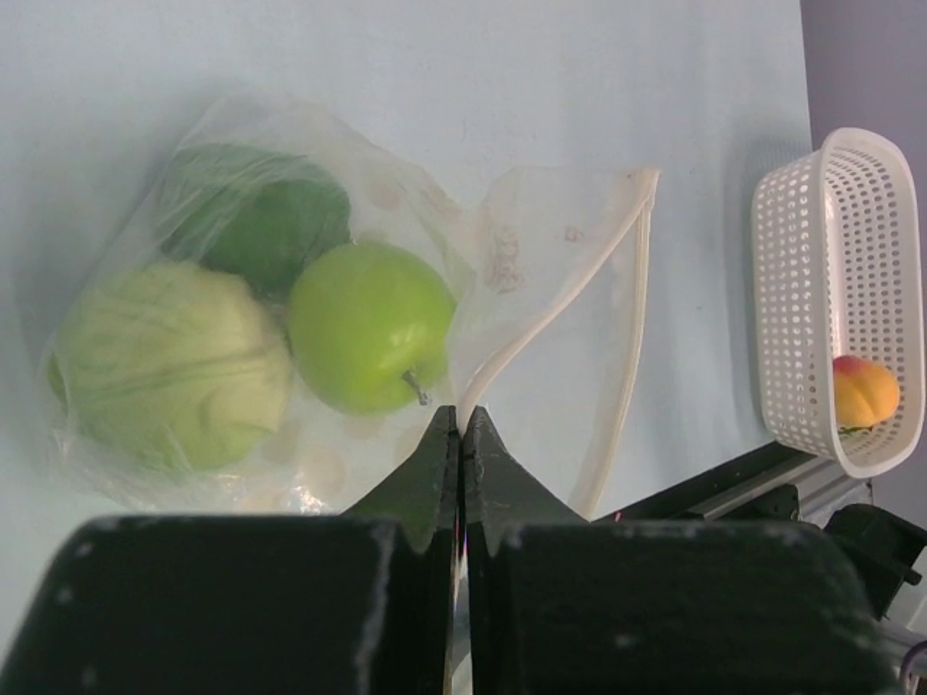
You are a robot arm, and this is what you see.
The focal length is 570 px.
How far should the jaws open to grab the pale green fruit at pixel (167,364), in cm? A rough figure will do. Somewhere near 9 cm.
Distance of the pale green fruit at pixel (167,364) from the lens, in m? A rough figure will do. The camera is 0.23 m from the pale green fruit at pixel (167,364).
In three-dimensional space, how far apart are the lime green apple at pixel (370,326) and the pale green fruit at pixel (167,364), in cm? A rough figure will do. approx 9 cm
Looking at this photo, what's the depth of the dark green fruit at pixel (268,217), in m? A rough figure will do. It's 0.30 m away.
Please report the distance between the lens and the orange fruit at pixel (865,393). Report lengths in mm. I'd estimate 635 mm.
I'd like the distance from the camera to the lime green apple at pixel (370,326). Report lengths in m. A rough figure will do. About 0.27 m from the camera.
